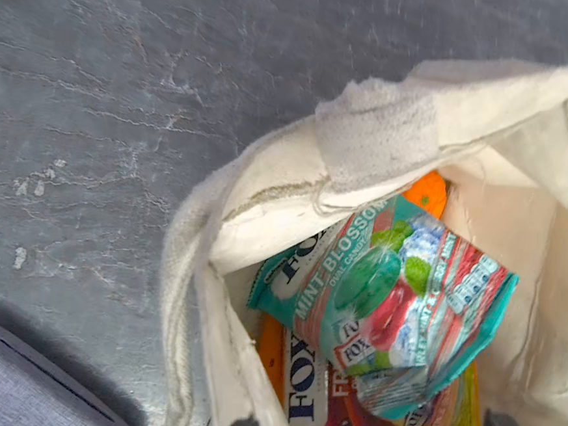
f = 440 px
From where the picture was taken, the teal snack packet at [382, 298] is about 27cm away.
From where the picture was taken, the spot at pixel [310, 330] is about 29cm away.
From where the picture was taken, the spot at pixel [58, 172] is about 36cm away.
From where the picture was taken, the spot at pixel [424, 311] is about 26cm away.
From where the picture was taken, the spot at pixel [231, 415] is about 14cm away.
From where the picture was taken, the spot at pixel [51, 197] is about 36cm away.
